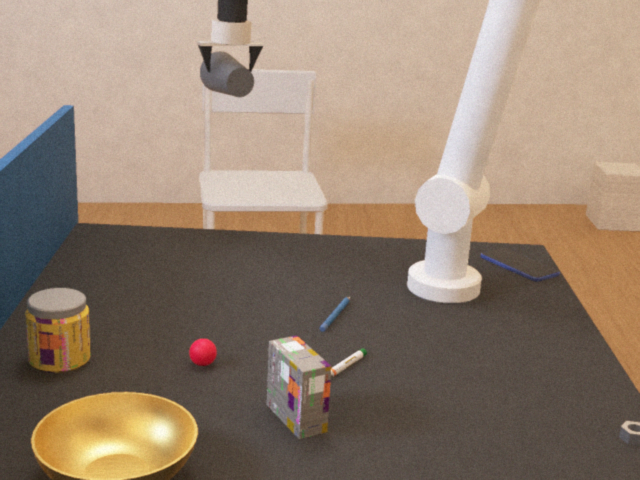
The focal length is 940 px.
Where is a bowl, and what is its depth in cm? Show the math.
Location: (115, 438)
Edges: (32, 436), (196, 436)
Size in pixels = 196 - 32 = 164 px
Real size: about 19.0 cm
Distance from the camera = focal length * real size / size in pixels = 940 * 19.0 / 164 = 108.9 cm
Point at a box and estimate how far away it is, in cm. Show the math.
Location: (298, 386)
Edges: (296, 435), (300, 339)
Size in pixels = sqrt((300 - 296)^2 + (435 - 339)^2) = 96 px
Real size: about 12.6 cm
Distance from the camera = focal length * real size / size in pixels = 940 * 12.6 / 96 = 123.4 cm
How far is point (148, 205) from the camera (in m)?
4.597
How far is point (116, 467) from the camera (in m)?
1.130
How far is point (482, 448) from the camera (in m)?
1.219
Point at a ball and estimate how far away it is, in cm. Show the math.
Location: (203, 352)
Edges: (193, 343), (212, 361)
Size in pixels = sqrt((212 - 193)^2 + (361 - 343)^2) = 26 px
Real size: about 3.8 cm
Distance from the camera = focal length * real size / size in pixels = 940 * 3.8 / 26 = 137.4 cm
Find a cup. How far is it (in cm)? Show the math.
Location: (227, 75)
Edges: (211, 65), (247, 94)
Size in pixels = sqrt((247 - 211)^2 + (94 - 65)^2) = 46 px
Real size: about 9.1 cm
Distance from the camera = focal length * real size / size in pixels = 940 * 9.1 / 46 = 186.0 cm
